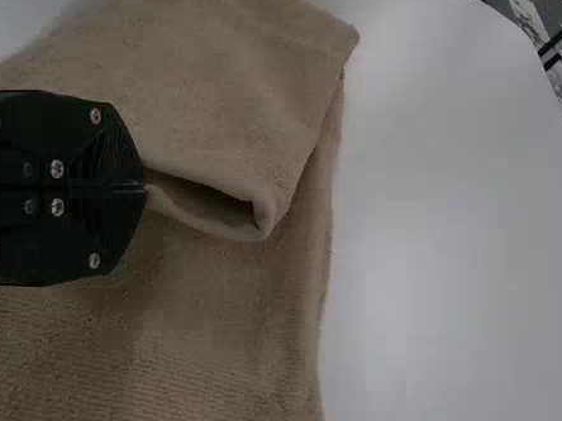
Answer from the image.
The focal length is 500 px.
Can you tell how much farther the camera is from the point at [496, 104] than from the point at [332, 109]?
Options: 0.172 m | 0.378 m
0.172 m

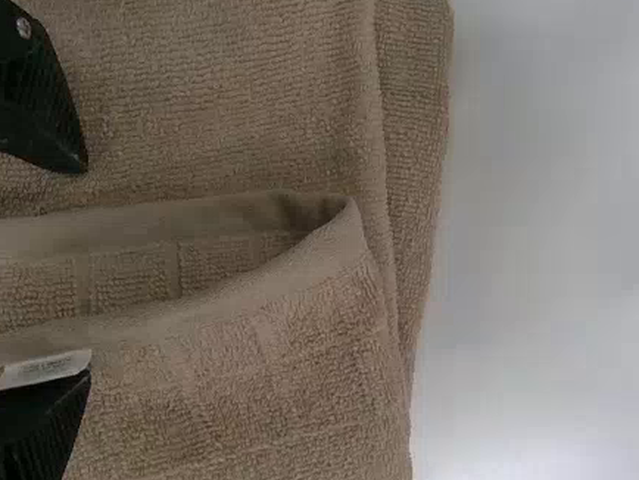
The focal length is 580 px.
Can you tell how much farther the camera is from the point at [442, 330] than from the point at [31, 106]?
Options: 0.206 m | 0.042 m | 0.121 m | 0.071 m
0.121 m

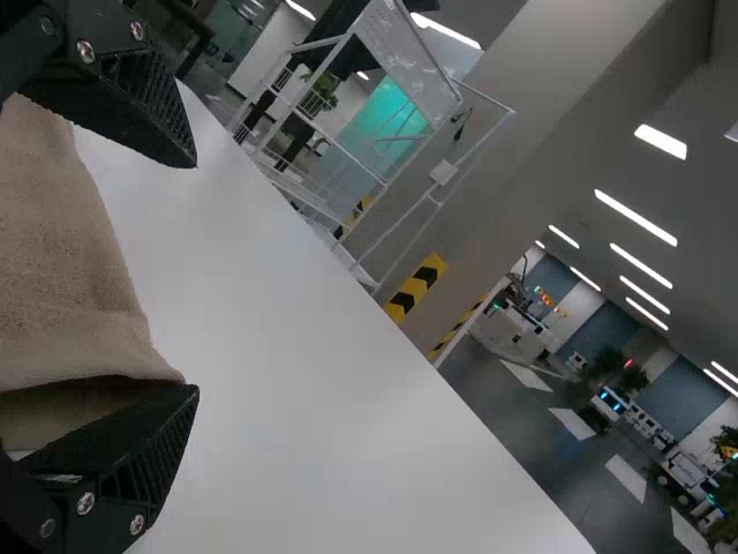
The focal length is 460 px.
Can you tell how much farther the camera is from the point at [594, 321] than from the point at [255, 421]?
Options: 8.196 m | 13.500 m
8.196 m

